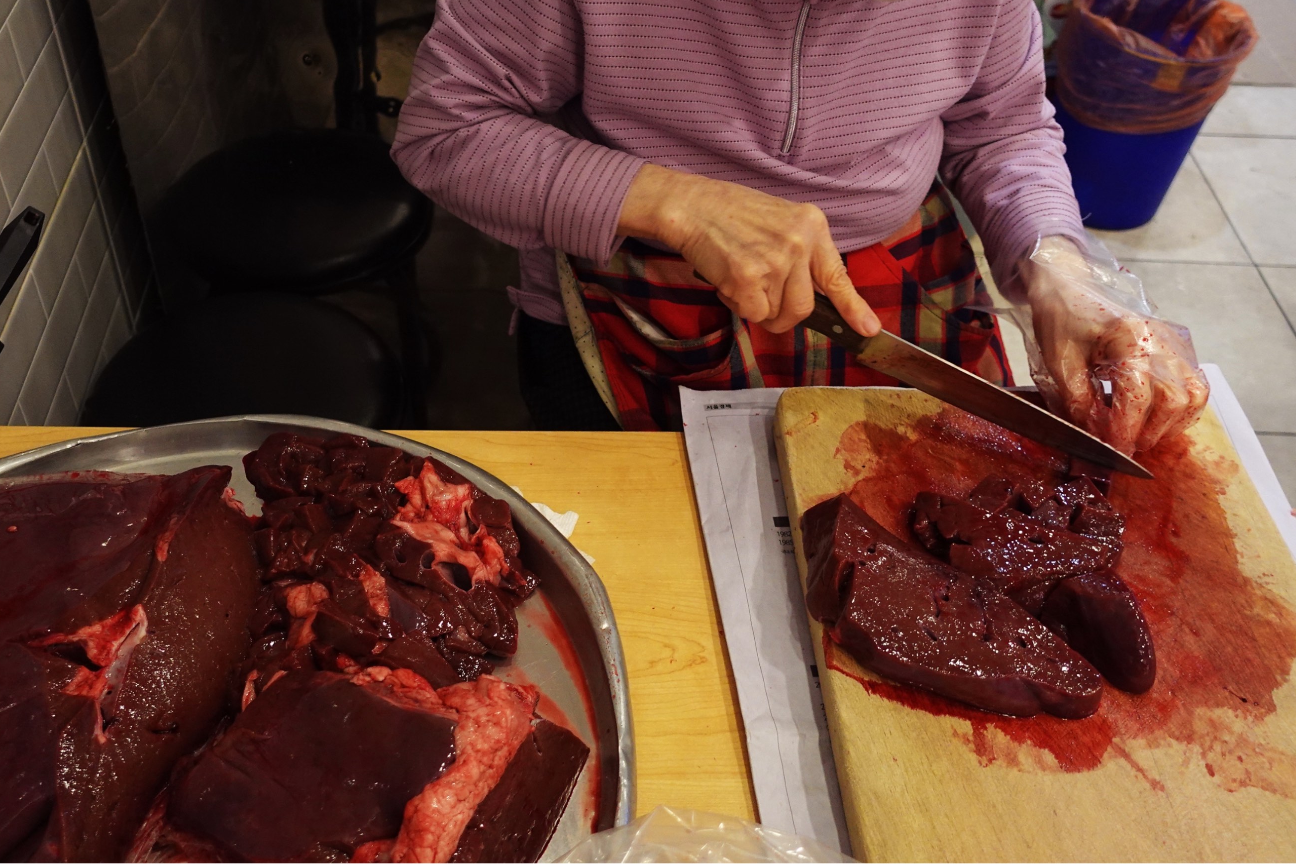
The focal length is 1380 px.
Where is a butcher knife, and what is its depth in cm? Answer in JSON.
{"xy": [964, 390], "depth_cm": 77.4}
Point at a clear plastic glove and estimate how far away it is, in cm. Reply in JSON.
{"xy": [1105, 348], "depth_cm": 81.2}
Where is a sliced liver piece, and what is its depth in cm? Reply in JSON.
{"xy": [934, 622], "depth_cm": 67.7}
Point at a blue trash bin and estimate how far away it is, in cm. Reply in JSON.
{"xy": [1141, 85], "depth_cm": 158.4}
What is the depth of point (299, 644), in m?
0.637
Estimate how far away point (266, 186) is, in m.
1.155
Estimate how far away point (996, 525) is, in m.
0.724
